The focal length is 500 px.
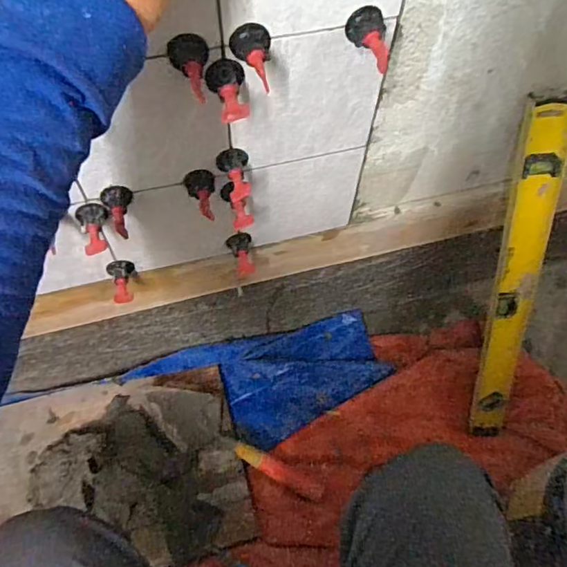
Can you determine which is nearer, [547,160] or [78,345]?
[547,160]

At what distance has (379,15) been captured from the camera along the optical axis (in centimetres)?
41.4

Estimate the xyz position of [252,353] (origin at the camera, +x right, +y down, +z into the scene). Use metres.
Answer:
(-0.058, 0.133, 0.957)

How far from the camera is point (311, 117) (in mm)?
495

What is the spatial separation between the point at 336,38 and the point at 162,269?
36.1 centimetres

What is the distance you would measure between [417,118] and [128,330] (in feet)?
1.773

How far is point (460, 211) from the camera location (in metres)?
0.750

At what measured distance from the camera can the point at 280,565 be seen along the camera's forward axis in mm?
819

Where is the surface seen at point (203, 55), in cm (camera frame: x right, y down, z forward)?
(-6.3, -18.1, 40.0)

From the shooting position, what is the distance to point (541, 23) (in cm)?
50.1

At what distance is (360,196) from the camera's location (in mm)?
667

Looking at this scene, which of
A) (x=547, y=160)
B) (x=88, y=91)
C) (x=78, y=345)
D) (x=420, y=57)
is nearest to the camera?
(x=88, y=91)

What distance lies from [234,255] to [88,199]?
210 mm

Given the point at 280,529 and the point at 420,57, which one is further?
the point at 280,529

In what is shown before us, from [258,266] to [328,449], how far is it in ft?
1.298

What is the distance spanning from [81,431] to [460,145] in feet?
2.479

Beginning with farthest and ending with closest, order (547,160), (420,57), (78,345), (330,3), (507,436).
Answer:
(507,436) > (78,345) > (547,160) > (420,57) > (330,3)

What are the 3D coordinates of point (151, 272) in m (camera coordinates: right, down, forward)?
(-0.172, -0.014, 0.658)

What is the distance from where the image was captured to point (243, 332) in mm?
938

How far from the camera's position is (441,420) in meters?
0.936

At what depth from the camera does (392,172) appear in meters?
0.646

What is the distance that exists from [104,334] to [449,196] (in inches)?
22.58
